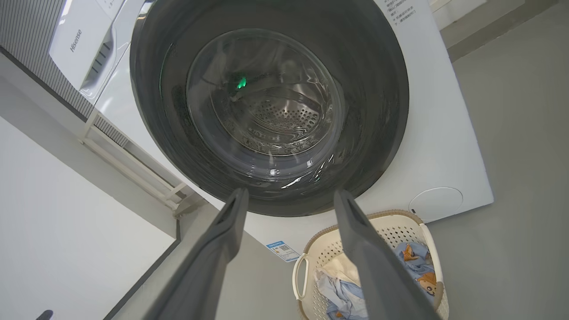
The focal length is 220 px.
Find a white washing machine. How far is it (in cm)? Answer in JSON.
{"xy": [289, 99], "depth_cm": 41.0}
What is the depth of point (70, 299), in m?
1.427
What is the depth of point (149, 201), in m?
1.642
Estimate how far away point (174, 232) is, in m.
1.598
